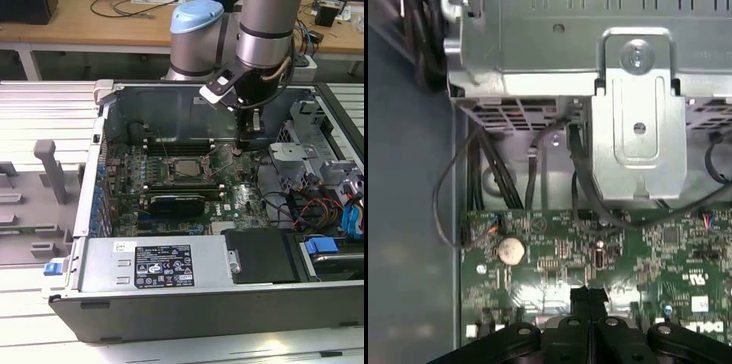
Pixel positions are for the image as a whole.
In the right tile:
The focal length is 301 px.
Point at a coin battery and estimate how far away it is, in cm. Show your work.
Pixel: (511, 251)
Edges: (511, 235), (511, 265)
Apparent size = 265 - 235 = 30 px
Actual size: about 2.2 cm
Distance from the camera = focal length * actual size / apparent size = 301 * 2.2 / 30 = 22.1 cm
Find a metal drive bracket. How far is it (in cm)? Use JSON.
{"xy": [639, 114], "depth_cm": 15.4}
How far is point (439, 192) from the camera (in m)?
0.200
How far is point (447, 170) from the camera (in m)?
0.202
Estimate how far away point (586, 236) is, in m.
0.235
